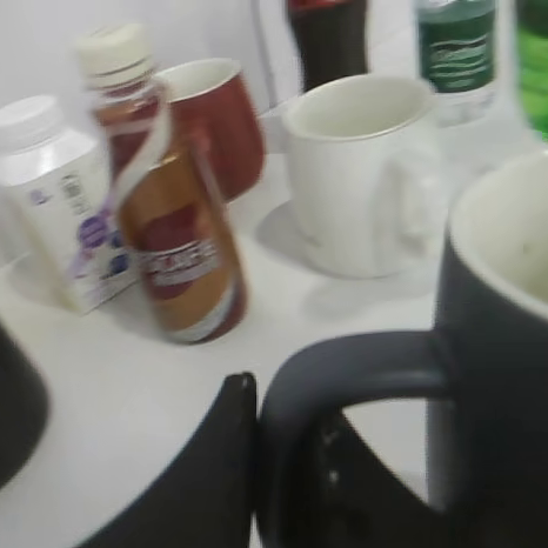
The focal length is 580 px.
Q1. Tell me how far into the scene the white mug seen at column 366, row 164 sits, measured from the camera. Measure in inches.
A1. Approximately 11 inches.

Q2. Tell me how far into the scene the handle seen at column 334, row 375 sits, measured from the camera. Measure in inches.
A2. Approximately 4 inches.

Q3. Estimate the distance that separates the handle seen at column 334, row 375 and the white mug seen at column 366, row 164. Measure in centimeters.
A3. About 21 centimeters, straight-line.

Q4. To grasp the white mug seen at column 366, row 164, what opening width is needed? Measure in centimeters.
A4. Close to 8 centimeters.

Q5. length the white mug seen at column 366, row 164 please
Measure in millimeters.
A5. around 117 millimeters

